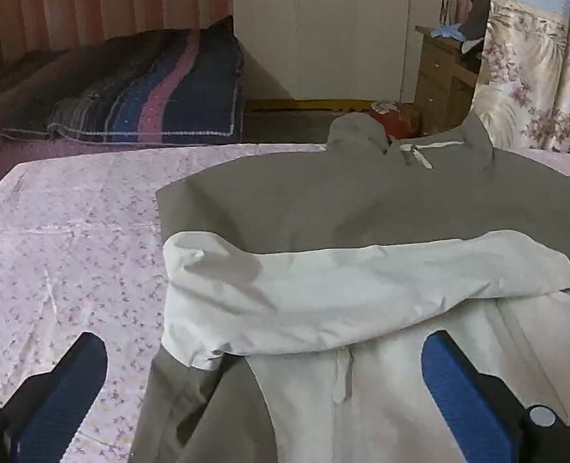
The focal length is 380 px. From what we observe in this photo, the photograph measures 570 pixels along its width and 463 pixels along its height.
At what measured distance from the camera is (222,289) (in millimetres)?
243

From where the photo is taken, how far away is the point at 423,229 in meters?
0.31

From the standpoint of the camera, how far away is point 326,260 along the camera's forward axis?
11.63 inches

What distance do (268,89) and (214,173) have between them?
236.6cm

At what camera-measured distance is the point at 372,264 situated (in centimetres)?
27.8

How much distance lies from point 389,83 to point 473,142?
2.37m

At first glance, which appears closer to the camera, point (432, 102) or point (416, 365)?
point (416, 365)

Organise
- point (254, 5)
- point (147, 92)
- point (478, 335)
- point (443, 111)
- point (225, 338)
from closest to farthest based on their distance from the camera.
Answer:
point (225, 338), point (478, 335), point (147, 92), point (443, 111), point (254, 5)

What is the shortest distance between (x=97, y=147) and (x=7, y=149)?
0.39m

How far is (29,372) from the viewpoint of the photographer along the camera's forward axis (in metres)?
0.22

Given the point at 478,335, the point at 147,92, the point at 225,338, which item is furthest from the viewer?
the point at 147,92

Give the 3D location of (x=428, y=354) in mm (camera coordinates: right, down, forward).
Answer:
(43, 36, 104)

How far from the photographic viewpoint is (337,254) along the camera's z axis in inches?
11.80

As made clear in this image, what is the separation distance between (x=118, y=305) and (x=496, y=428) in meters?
0.28

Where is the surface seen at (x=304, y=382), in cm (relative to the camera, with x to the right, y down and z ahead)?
(1.3, 9.2, 22.3)

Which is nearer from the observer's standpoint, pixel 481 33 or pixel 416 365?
pixel 416 365

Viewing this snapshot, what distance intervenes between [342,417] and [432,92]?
2020 millimetres

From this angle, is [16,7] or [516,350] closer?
[516,350]

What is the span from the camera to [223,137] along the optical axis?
118.7cm

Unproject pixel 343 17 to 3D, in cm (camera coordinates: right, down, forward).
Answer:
(40.5, -141.2, 224.4)

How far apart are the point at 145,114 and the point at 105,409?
1.16 meters

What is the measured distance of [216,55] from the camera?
182.4cm

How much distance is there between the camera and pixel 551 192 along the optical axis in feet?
1.18
